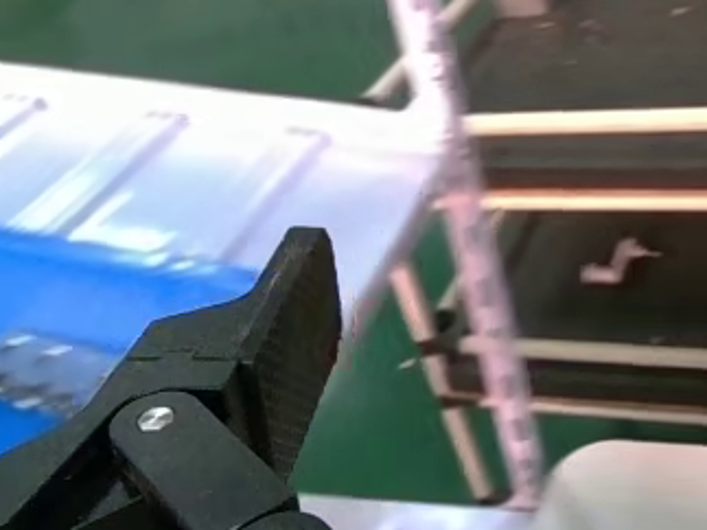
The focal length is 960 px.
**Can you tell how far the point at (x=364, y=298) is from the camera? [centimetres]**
55.4 cm

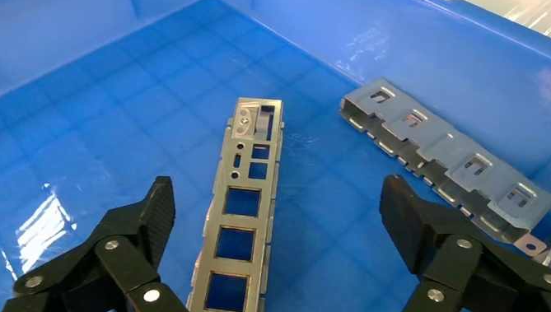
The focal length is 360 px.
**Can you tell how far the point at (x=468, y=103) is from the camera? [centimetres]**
20.7 cm

